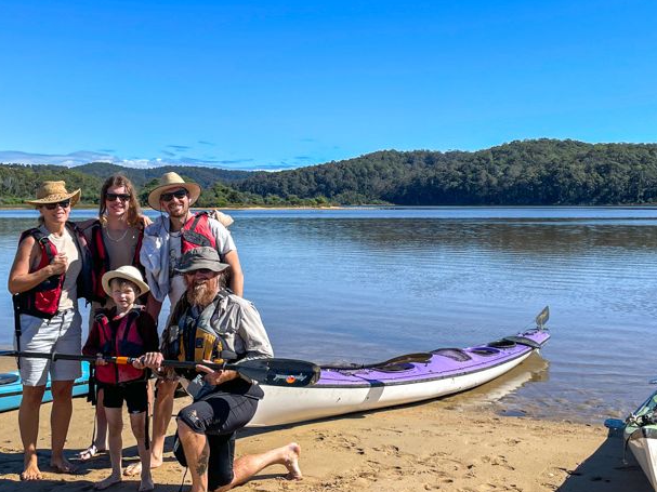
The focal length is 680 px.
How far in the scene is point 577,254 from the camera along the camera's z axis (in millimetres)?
24050

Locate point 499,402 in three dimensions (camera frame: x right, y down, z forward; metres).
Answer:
(1.81, 1.66, 7.32)

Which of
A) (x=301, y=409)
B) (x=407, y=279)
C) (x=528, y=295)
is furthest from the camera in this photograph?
(x=407, y=279)

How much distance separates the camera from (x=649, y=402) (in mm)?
5280

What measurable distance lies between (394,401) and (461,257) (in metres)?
17.1

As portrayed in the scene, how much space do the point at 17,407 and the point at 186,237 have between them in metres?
3.15

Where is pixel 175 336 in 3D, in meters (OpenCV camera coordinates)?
(-0.87, 0.52, 3.89)

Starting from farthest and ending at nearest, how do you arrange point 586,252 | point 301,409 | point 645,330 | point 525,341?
point 586,252, point 645,330, point 525,341, point 301,409

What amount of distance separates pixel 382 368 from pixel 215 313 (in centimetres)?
334

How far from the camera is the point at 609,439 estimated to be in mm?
5674

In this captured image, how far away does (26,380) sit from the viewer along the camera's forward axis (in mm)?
4180

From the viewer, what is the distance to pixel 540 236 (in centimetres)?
3452

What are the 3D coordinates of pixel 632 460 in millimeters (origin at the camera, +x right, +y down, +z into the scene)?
(2029, 1428, 4626)

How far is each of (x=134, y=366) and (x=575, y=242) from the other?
28442mm

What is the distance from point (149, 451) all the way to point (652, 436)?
2.99 metres

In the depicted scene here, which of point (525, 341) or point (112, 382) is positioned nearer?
point (112, 382)

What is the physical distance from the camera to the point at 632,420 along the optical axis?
13.9 feet

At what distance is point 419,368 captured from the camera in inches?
277

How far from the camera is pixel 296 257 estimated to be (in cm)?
2440

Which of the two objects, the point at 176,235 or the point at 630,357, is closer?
the point at 176,235

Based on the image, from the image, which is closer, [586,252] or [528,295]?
[528,295]

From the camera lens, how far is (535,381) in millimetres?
8173

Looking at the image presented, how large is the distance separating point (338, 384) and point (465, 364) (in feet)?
6.85
